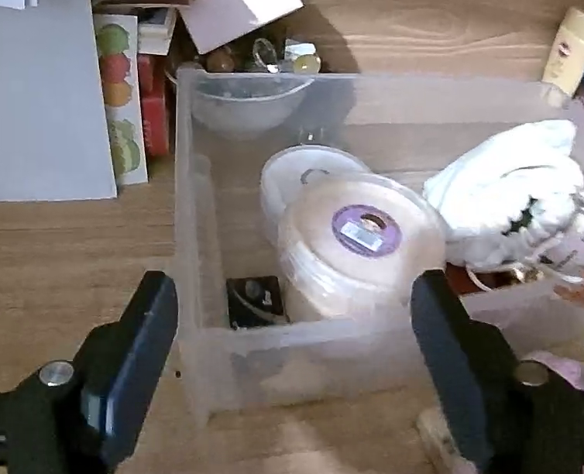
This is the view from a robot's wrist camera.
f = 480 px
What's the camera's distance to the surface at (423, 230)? 19.5 cm
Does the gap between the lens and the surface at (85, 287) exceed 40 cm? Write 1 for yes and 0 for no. 0
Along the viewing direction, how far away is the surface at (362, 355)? 17.0 cm
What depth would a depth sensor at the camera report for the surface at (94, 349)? 8.3 cm
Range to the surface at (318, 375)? 18.0 cm
